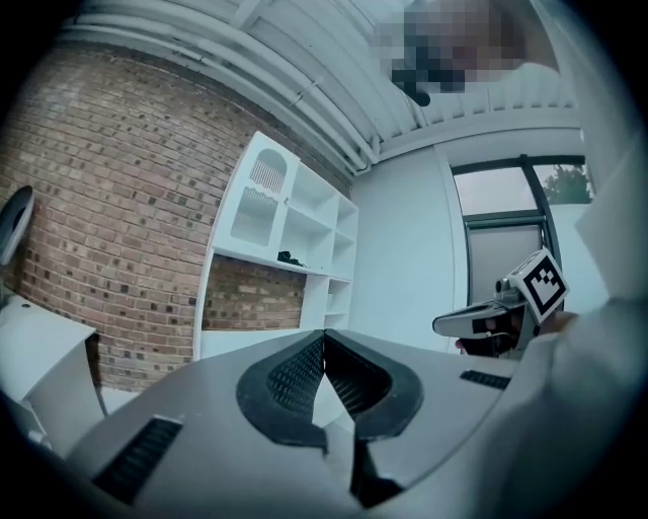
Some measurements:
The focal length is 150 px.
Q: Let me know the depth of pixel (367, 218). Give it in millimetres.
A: 1614 millimetres
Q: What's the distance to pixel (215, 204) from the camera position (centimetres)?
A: 79.3 centimetres
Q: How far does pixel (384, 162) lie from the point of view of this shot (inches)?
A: 64.5 inches
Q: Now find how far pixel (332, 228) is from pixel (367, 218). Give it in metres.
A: 0.699 metres
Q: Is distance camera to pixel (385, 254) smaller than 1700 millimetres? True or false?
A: true
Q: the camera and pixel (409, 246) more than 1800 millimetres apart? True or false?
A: false
